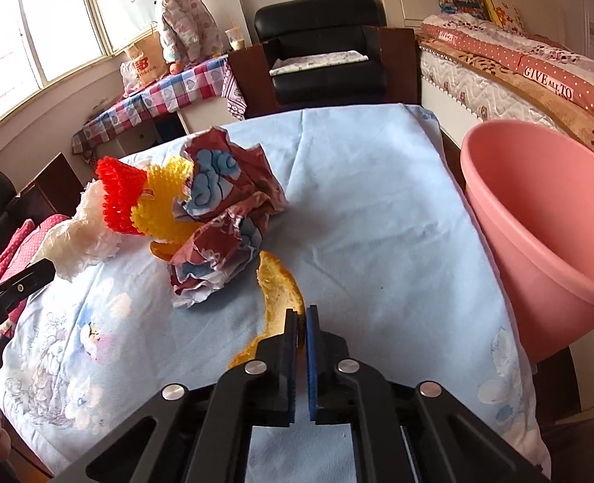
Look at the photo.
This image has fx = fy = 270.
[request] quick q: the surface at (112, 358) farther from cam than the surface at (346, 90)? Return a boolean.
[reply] false
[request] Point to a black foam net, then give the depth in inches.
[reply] can't see any black foam net
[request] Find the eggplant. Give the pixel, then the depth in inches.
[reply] not visible
